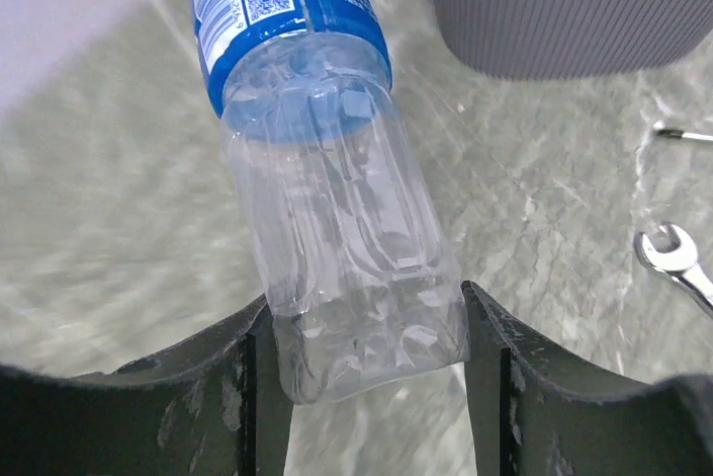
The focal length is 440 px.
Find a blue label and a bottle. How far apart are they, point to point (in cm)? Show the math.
Blue label: at (243, 17), depth ≈ 12.4 cm
Bottle: at (353, 253), depth ≈ 11.5 cm
Offset across the image ≈ 7.4 cm
Depth offset = 12.4 − 11.5 = 0.9 cm
Total distance = √(offset across the image² + depth offset²) = √(7.4² + 0.9²) = 7.5 cm
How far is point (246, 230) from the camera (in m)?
0.28
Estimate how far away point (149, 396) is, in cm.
5.4
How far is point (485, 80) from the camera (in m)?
0.31
